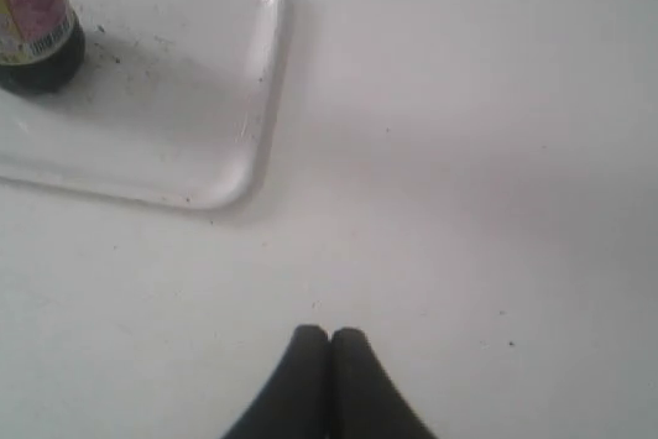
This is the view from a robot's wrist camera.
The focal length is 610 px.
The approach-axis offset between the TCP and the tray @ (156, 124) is 284 mm.
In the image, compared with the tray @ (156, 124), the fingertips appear lower.
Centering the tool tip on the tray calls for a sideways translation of 106 mm to the left.
